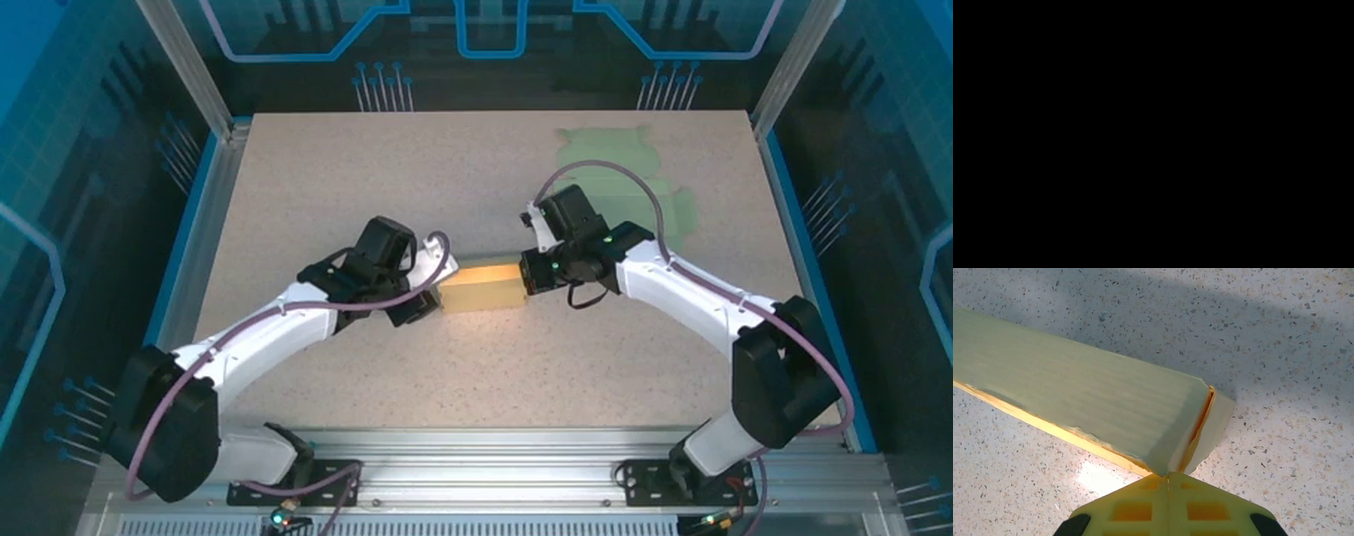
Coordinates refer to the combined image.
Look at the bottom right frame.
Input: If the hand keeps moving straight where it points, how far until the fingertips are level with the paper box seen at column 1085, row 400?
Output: Around 2.1 cm forward.
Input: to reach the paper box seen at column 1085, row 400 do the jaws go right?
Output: No.
